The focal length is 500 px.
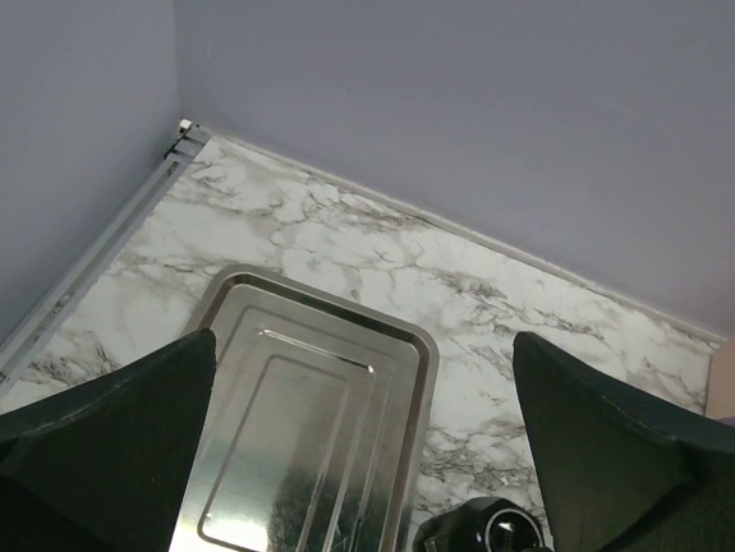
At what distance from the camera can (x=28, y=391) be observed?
1.442 ft

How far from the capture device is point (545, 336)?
2.056 feet

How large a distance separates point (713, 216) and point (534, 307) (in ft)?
0.788

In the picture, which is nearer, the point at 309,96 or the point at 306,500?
the point at 306,500

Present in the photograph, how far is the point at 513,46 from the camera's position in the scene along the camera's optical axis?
1.678ft

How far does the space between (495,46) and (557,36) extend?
0.204 feet

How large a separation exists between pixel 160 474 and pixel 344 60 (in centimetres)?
54.2

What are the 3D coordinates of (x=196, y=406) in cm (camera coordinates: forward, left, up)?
(13.4, 4.5, -3.5)

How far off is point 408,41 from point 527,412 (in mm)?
495

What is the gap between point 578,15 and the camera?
1.558ft

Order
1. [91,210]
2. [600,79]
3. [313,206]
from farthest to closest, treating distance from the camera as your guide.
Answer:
[313,206], [91,210], [600,79]

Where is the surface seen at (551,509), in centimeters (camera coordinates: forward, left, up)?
(11.5, -4.3, -5.5)

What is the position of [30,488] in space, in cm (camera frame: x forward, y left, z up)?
(7.4, 4.9, -3.1)

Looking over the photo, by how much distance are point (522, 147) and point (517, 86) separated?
0.078 m

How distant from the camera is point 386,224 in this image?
2.182ft

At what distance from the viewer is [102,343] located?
0.480 metres

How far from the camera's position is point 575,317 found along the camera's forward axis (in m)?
0.659

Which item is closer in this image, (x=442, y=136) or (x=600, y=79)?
(x=600, y=79)

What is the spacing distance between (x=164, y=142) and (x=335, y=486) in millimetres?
480

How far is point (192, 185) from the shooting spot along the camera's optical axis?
2.018ft

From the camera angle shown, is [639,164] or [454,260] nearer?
[639,164]

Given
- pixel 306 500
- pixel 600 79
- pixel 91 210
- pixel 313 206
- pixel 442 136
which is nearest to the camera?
pixel 306 500

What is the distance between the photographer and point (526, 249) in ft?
2.297
